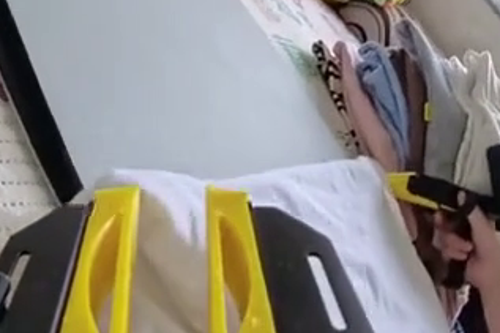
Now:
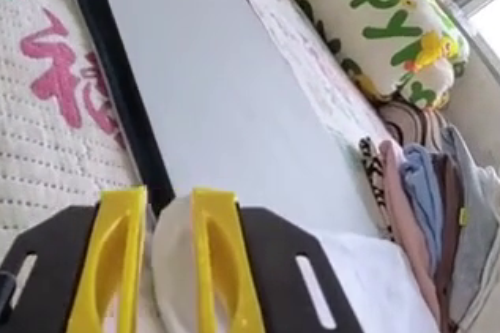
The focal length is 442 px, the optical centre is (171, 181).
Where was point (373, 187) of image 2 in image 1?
[330, 91]
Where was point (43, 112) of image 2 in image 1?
out of view
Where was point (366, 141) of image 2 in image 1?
[319, 45]
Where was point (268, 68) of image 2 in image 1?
out of view
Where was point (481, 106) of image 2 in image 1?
out of view
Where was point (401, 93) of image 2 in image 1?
out of view
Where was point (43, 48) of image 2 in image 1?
out of view
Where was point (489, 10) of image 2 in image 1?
out of view
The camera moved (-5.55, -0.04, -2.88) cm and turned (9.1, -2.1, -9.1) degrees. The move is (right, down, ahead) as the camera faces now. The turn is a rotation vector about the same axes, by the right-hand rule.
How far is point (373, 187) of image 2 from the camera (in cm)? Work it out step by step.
Same point in image 1: (330, 91)
Lens distortion: too large to triangulate
Depth ≈ 80.8 cm
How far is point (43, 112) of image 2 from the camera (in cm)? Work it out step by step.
Same point in image 1: out of view, so can't triangulate
Depth ≈ 25.9 cm
